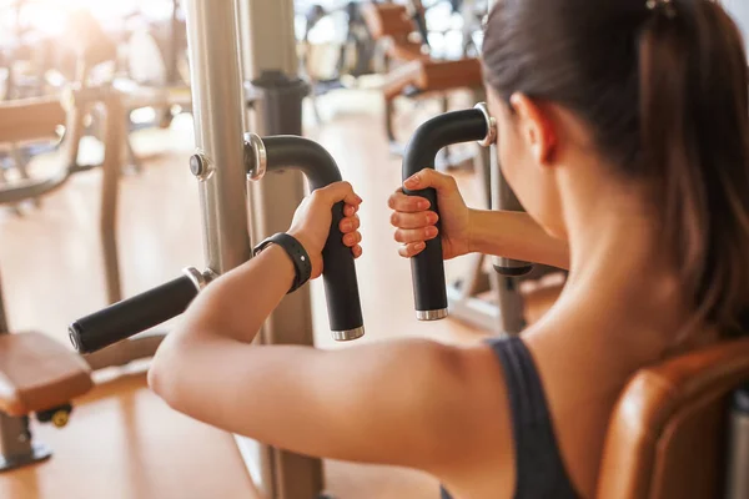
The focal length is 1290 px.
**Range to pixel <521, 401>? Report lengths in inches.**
Somewhere near 49 in.

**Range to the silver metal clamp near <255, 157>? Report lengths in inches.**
Somewhere near 58 in.

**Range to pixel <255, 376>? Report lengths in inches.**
Somewhere near 50 in.

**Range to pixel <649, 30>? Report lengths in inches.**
Somewhere near 47 in.

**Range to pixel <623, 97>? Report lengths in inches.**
Somewhere near 48 in.

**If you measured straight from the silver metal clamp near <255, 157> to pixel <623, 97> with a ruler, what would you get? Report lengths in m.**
About 0.46 m, straight-line.

